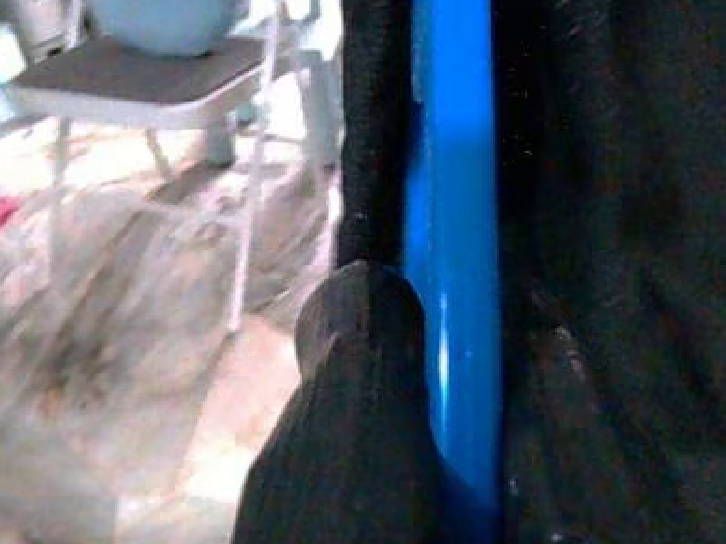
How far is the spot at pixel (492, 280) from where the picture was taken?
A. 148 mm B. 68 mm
B
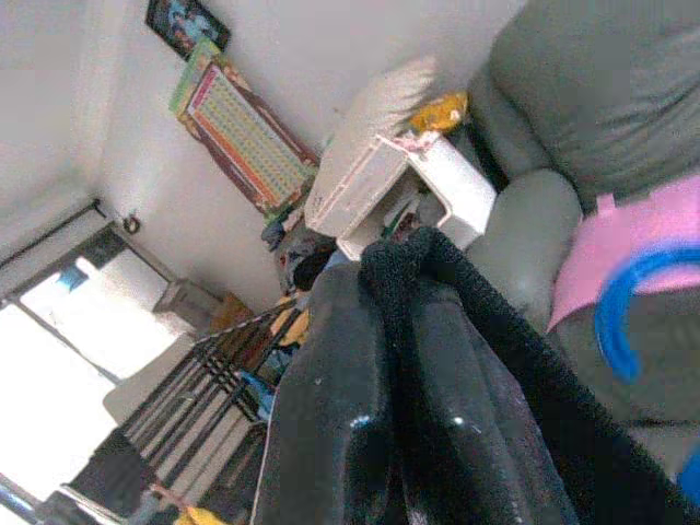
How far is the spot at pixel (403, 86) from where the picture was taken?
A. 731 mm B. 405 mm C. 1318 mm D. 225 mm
C
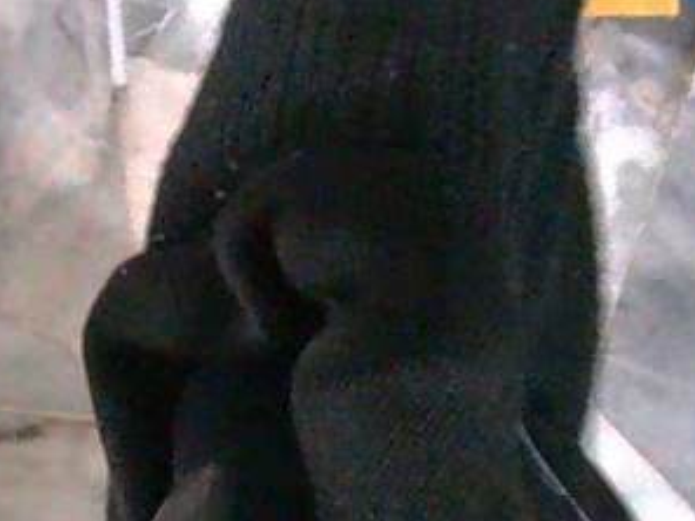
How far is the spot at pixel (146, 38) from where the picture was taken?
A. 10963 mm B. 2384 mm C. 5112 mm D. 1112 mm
D
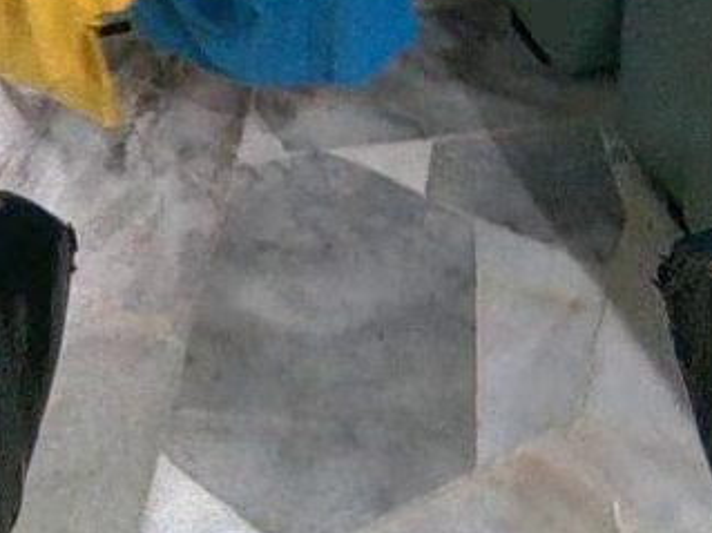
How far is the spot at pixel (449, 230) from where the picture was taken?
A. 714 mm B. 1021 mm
B
